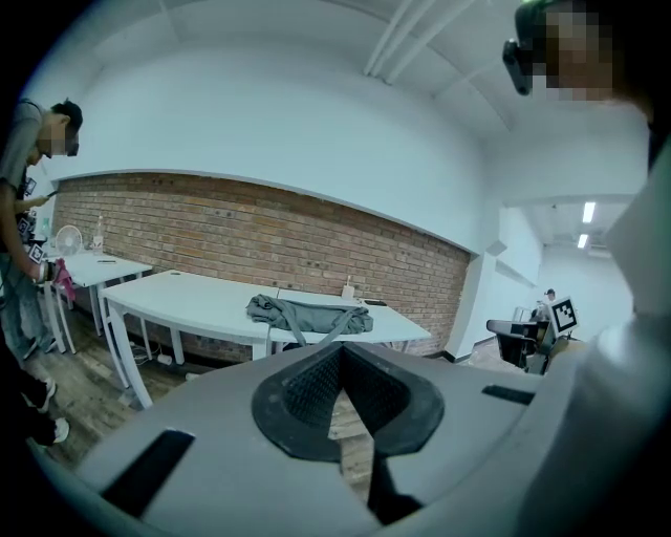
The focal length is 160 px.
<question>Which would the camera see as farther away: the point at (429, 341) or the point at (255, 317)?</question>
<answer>the point at (429, 341)</answer>
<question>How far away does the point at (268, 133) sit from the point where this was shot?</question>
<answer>approximately 2.6 ft</answer>
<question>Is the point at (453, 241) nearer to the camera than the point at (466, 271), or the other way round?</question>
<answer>the point at (453, 241)</answer>
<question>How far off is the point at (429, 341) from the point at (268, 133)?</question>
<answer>approximately 8.1 ft</answer>
